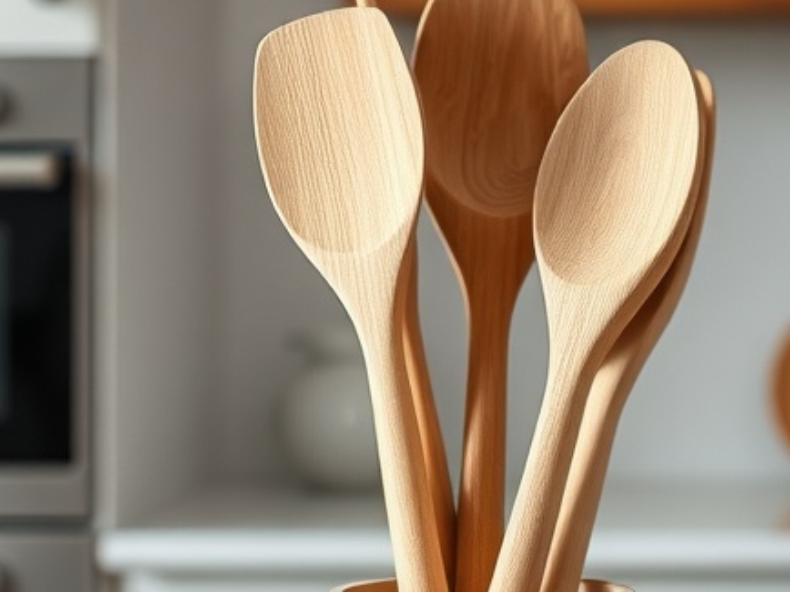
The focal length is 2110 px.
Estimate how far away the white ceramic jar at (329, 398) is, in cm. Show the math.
Edges: (322, 328), (343, 491)
Real size ≈ 18.7 cm
Size in pixels = sqrt((343 - 322)^2 + (491 - 328)^2) = 164 px
Distance = focal length * real size / size in pixels = 2110 * 18.7 / 164 = 240.6 cm
